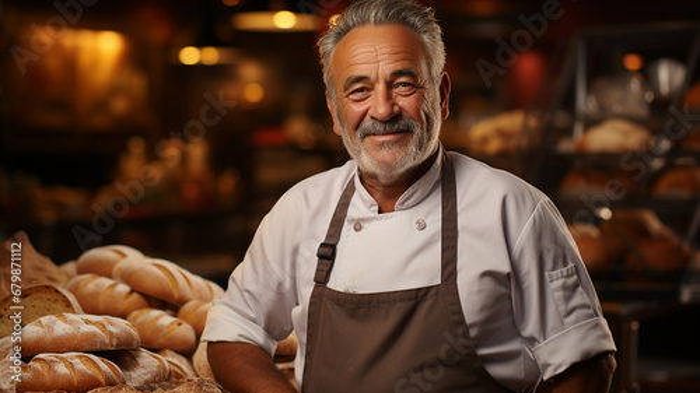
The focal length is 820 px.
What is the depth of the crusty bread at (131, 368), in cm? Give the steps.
Opposite edges: (97, 353), (170, 376)
Real size ≈ 14.3 cm
Apparent size = √((170 − 97)² + (376 − 353)²) = 77 px
Depth = focal length × real size / apparent size = 820 × 14.3 / 77 = 152.3 cm
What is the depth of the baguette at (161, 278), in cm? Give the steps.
Opposite edges: (117, 263), (219, 297)
Real size ≈ 24.0 cm
Apparent size = √((219 − 117)² + (297 − 263)²) = 108 px
Depth = focal length × real size / apparent size = 820 × 24.0 / 108 = 182.2 cm
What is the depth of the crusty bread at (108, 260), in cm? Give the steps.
Opposite edges: (78, 257), (142, 257)
Real size ≈ 14.9 cm
Apparent size = 142 − 78 = 64 px
Depth = focal length × real size / apparent size = 820 × 14.9 / 64 = 190.9 cm
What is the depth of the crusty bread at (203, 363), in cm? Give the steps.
Opposite edges: (200, 340), (208, 379)
Real size ≈ 8.5 cm
Apparent size = √((208 − 200)² + (379 − 340)²) = 40 px
Depth = focal length × real size / apparent size = 820 × 8.5 / 40 = 174.2 cm
